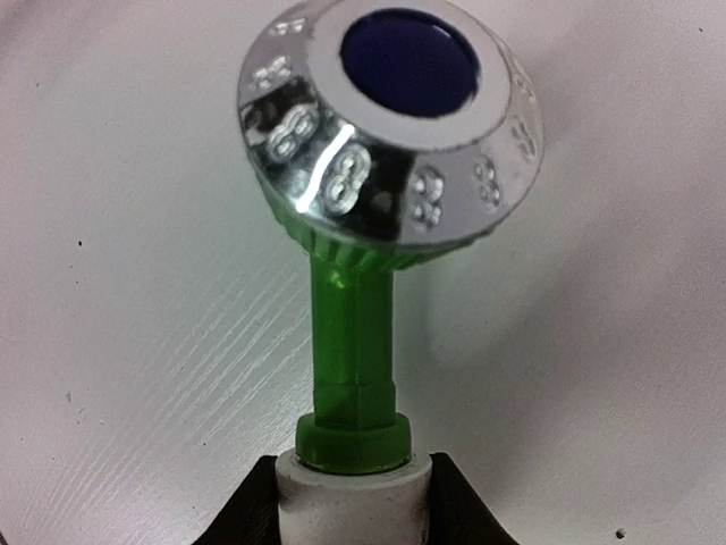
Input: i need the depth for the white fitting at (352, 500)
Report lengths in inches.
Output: Estimated at 2.8 inches.
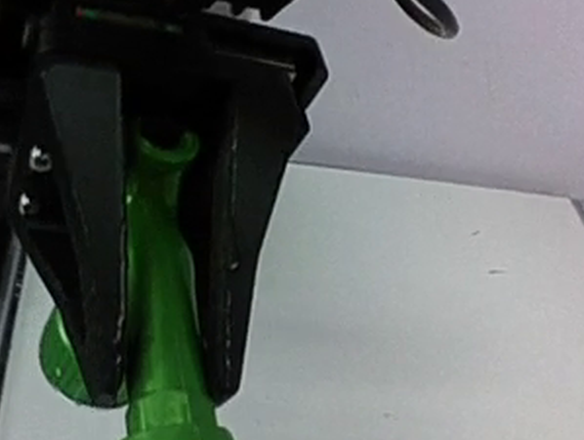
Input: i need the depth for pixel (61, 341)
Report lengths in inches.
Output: Estimated at 7.2 inches.
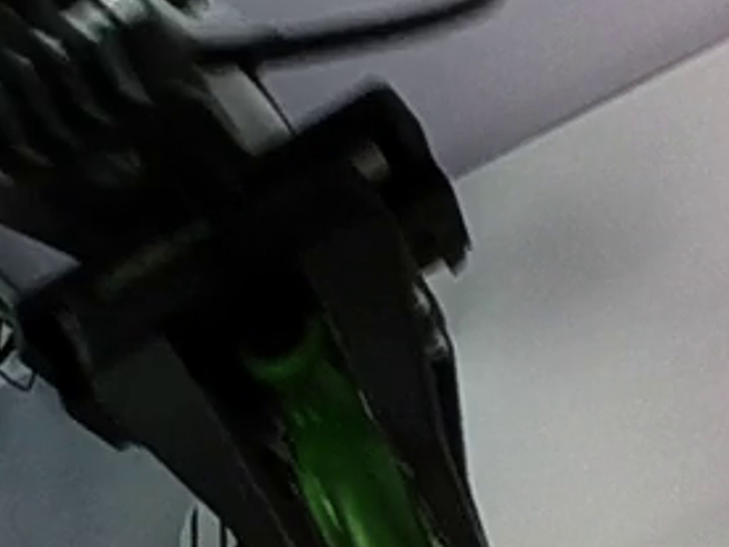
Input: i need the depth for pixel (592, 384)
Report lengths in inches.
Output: Estimated at 22.4 inches.
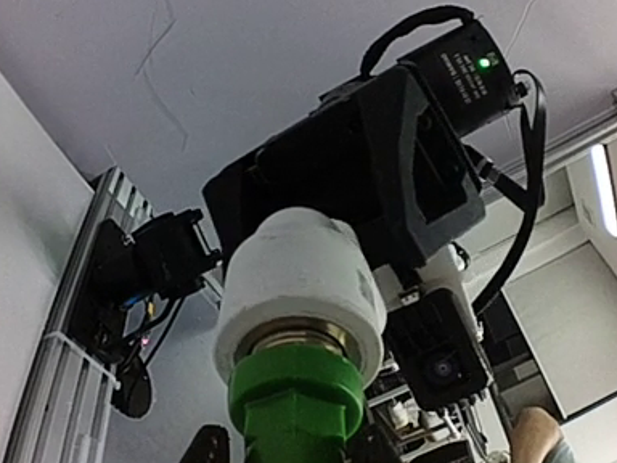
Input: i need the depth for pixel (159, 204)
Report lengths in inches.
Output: Estimated at 30.5 inches.
